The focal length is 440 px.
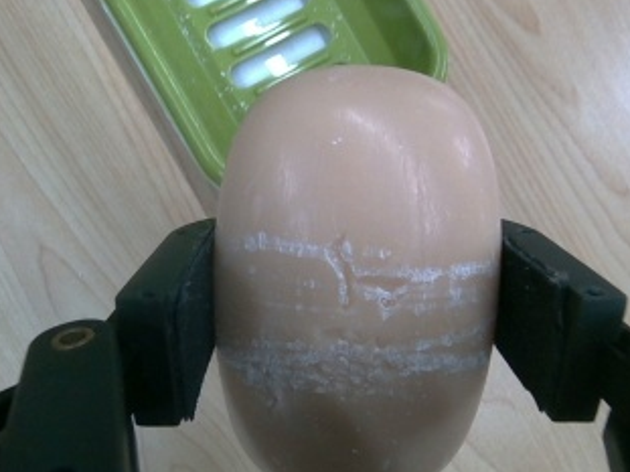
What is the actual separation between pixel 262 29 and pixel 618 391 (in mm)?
159

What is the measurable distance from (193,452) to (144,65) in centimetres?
14.0

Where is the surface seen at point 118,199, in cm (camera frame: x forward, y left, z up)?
(16.9, 7.5, 1.4)

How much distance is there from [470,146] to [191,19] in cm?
12.8

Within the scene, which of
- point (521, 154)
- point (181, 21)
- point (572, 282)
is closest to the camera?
point (572, 282)

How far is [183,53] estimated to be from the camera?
160 millimetres

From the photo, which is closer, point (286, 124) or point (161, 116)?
point (286, 124)

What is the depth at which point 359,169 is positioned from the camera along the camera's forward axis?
75 mm

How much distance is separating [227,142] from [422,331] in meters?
0.096

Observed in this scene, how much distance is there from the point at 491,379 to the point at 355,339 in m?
0.133

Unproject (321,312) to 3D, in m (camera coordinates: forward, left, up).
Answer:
(0.077, -0.001, -0.013)

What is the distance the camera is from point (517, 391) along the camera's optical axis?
0.184 m

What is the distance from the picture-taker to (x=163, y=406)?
71mm

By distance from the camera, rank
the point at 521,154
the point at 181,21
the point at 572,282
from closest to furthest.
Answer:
the point at 572,282 → the point at 181,21 → the point at 521,154

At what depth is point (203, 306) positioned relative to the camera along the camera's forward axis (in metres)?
0.082

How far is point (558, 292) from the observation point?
0.071 m

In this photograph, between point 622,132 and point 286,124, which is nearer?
point 286,124

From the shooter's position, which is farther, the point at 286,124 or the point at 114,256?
the point at 114,256

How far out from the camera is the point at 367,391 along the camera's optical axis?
78mm

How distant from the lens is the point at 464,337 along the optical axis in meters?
0.081

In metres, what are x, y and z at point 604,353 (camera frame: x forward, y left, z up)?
(0.069, -0.047, -0.019)

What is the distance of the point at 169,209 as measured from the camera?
0.171 meters
